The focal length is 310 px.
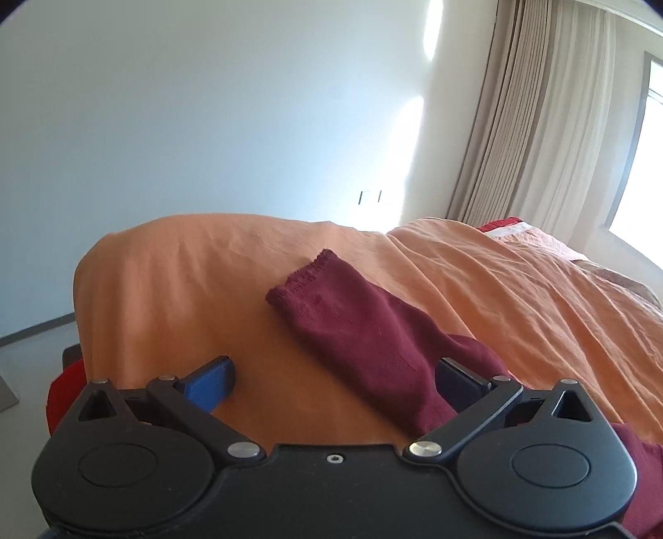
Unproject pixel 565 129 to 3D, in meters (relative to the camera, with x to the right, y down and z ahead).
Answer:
(1.717, -1.159, 1.624)

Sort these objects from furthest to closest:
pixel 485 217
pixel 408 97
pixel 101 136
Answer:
1. pixel 485 217
2. pixel 408 97
3. pixel 101 136

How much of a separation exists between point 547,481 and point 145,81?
1146mm

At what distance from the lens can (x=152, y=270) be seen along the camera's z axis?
0.587 feet

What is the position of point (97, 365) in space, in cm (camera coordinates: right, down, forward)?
(-13.2, 4.5, 13.2)

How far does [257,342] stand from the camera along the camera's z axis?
6.31 inches

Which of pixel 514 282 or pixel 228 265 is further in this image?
pixel 514 282

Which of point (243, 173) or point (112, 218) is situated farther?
point (243, 173)

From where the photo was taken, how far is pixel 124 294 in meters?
0.157

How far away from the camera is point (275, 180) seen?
1298 mm

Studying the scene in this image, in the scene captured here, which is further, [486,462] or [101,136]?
[101,136]

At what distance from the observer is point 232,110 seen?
0.979 m

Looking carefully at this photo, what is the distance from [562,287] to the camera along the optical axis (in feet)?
1.286

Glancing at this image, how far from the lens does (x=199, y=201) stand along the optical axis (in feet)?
3.600

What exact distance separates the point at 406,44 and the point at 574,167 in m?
1.486

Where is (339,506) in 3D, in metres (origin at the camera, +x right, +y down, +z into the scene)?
(0.001, 0.040, 0.047)

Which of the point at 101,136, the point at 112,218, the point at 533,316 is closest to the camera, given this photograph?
the point at 533,316

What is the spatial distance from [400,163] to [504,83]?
1251 millimetres

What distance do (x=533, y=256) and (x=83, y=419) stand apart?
57.6cm

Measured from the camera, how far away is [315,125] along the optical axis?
49.64 inches

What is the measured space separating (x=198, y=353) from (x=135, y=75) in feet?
3.346

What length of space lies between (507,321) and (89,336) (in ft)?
1.162

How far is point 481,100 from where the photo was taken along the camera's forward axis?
1.980m
